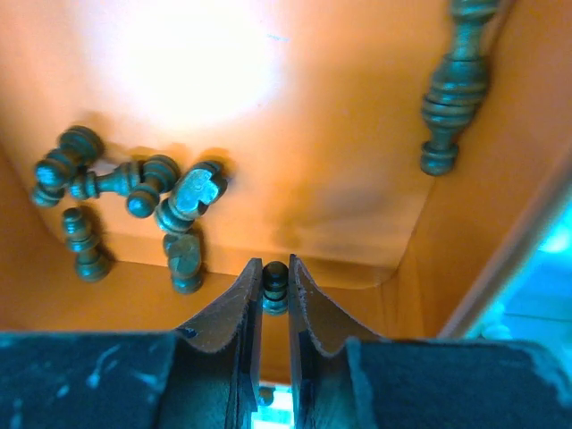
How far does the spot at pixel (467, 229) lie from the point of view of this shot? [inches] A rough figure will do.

4 inches.

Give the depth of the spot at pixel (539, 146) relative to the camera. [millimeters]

74 millimeters.

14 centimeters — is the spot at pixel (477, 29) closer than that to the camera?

Yes.

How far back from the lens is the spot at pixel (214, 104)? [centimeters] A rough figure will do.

13 centimeters.

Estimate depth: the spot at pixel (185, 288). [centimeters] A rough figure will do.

18 centimeters.

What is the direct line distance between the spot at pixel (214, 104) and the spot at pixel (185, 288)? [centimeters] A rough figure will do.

10 centimeters.

